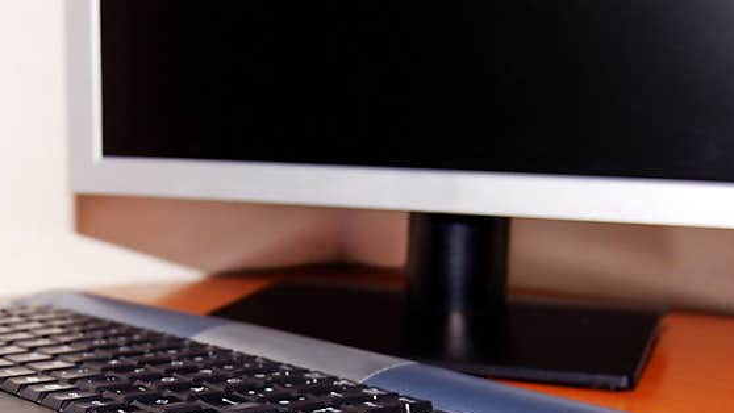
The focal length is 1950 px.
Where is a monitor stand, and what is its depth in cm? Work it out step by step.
Position in the image: (462, 312)
Edge pixels: (213, 312), (651, 340)
Size in the image = sqrt((651 - 213)^2 + (340 - 312)^2) = 439 px
Actual size: about 21.3 cm
Distance from the camera = focal length * actual size / size in the image = 1950 * 21.3 / 439 = 94.6 cm
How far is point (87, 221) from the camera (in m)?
1.122
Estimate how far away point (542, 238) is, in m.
1.135
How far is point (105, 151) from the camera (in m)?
1.015
